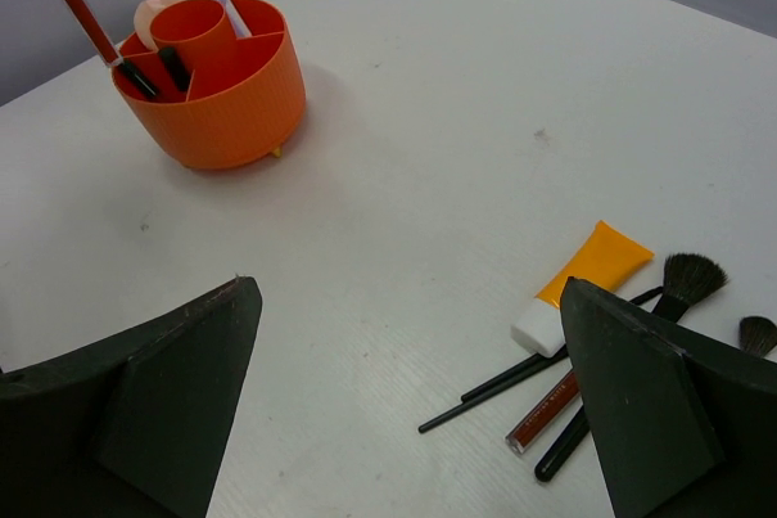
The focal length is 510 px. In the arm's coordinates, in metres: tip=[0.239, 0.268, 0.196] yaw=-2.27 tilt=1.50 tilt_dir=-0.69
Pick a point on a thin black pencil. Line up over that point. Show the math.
Thin black pencil: at (514, 381)
Spot straight below the gripper: (439, 446)
Gap right in the image ~ 0.050 m
Gap up in the image ~ 0.038 m
Image right, in the arm's axes = (cos(yaw), sin(yaw)) = (cos(-2.27), sin(-2.27)) = (-0.644, -0.765)
Image up, in the arm's axes = (-sin(yaw), cos(yaw)) = (0.765, -0.644)
Move = gap right * image right + gap up * image up = 0.050 * (-0.644, -0.765) + 0.038 * (0.765, -0.644) = (-0.003, -0.063) m
New position = tip + move = (0.239, 0.268) + (-0.003, -0.063) = (0.236, 0.205) m
Length of the move = sqrt((-0.003)**2 + (-0.063)**2) = 0.063 m
Already lined up (within 0.02 m)? 0.063 >= 0.02, so no
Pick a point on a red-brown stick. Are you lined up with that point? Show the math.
Red-brown stick: at (546, 411)
Spot straight below the gripper: (439, 446)
Gap right in the image ~ 0.066 m
Gap up in the image ~ 0.018 m
Image right, in the arm's axes = (cos(yaw), sin(yaw)) = (cos(-2.27), sin(-2.27)) = (-0.644, -0.765)
Image up, in the arm's axes = (-sin(yaw), cos(yaw)) = (0.765, -0.644)
Move = gap right * image right + gap up * image up = 0.066 * (-0.644, -0.765) + 0.018 * (0.765, -0.644) = (-0.029, -0.062) m
New position = tip + move = (0.239, 0.268) + (-0.029, -0.062) = (0.210, 0.206) m
Length of the move = sqrt((-0.029)**2 + (-0.062)**2) = 0.068 m
Lined up (within 0.02 m)? 0.068 >= 0.02, so no
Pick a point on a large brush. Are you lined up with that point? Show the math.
Large brush: at (694, 280)
Spot straight below the gripper: (439, 446)
Gap right in the image ~ 0.177 m
Gap up in the image ~ 0.099 m
Image right, in the arm's axes = (cos(yaw), sin(yaw)) = (cos(-2.27), sin(-2.27)) = (-0.644, -0.765)
Image up, in the arm's axes = (-sin(yaw), cos(yaw)) = (0.765, -0.644)
Move = gap right * image right + gap up * image up = 0.177 * (-0.644, -0.765) + 0.099 * (0.765, -0.644) = (-0.038, -0.199) m
New position = tip + move = (0.239, 0.268) + (-0.038, -0.199) = (0.201, 0.069) m
Length of the move = sqrt((-0.038)**2 + (-0.199)**2) = 0.203 m
Lined up (within 0.02 m)? 0.203 >= 0.02, so no
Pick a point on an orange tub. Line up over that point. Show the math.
Orange tub: at (218, 91)
Spot straight below the gripper: (439, 446)
Gap right in the image ~ -0.170 m
Gap up in the image ~ 0.258 m
Image right, in the arm's axes = (cos(yaw), sin(yaw)) = (cos(-2.27), sin(-2.27)) = (-0.644, -0.765)
Image up, in the arm's axes = (-sin(yaw), cos(yaw)) = (0.765, -0.644)
Move = gap right * image right + gap up * image up = -0.170 * (-0.644, -0.765) + 0.258 * (0.765, -0.644) = (0.307, -0.036) m
New position = tip + move = (0.239, 0.268) + (0.307, -0.036) = (0.546, 0.232) m
Length of the move = sqrt(0.307**2 + (-0.036)**2) = 0.309 m
Already lined up (within 0.02 m)? 0.309 >= 0.02, so no
